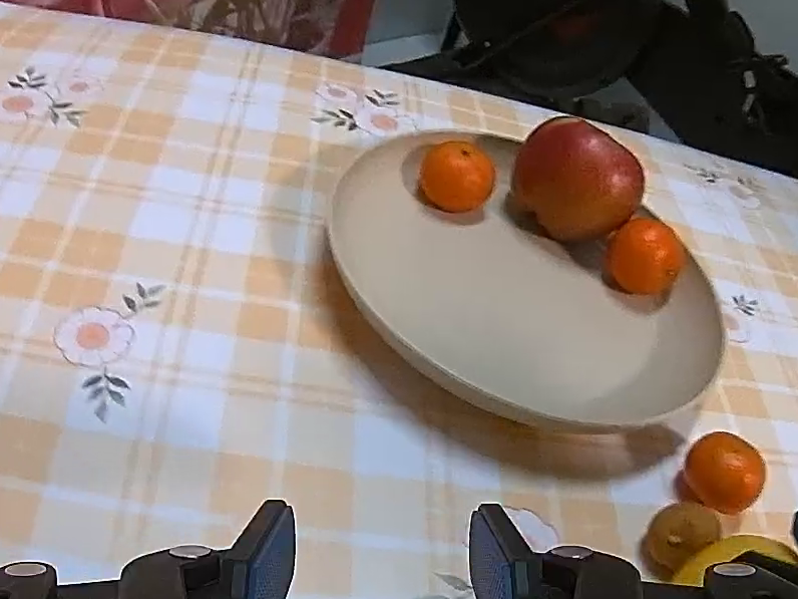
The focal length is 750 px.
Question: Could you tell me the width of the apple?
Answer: 6.4 centimetres

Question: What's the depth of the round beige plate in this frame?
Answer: 33.6 centimetres

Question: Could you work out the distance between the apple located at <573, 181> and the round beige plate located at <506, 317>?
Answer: 7.8 centimetres

